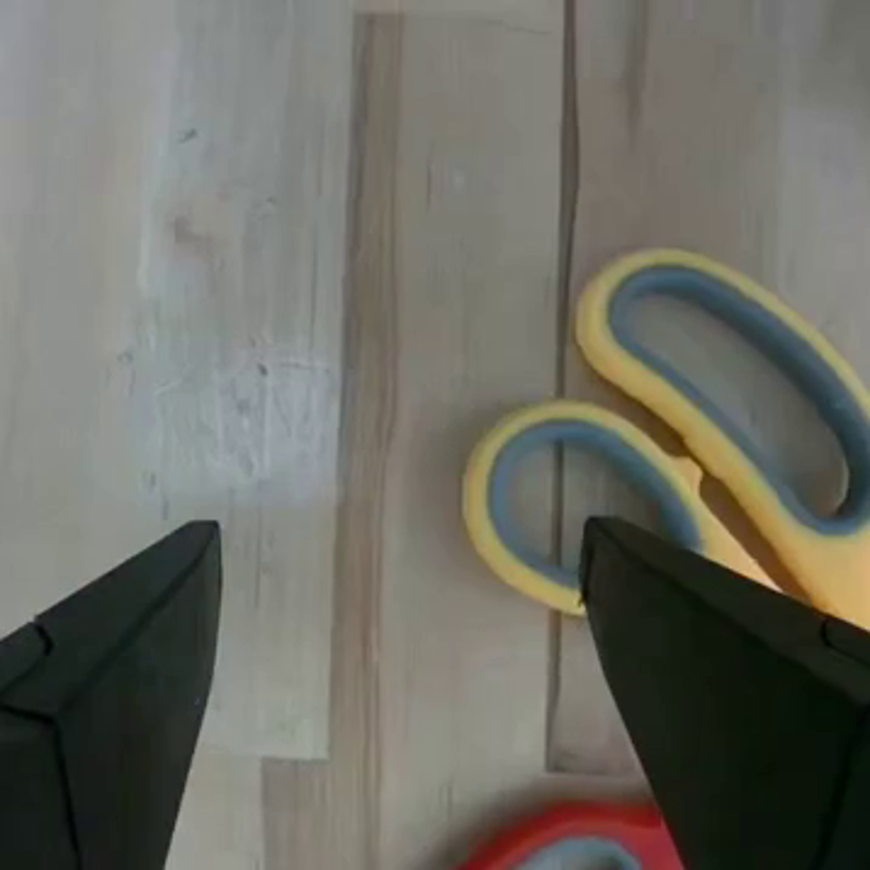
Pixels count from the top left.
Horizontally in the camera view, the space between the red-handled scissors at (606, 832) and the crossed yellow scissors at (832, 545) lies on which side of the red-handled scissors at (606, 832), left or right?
right
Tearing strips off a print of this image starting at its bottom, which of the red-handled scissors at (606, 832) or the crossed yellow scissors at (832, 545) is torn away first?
the red-handled scissors
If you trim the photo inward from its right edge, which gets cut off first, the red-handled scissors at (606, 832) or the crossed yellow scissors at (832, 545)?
the crossed yellow scissors
